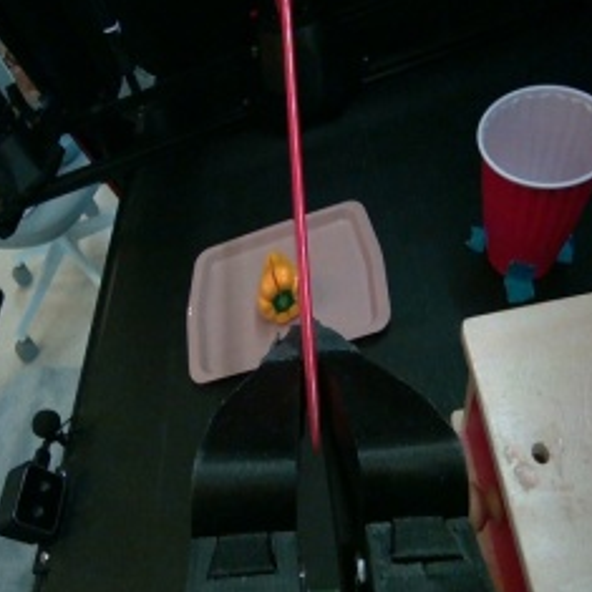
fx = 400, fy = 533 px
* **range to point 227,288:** 47.9 cm
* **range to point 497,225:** 37.1 cm
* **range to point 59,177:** 65.1 cm
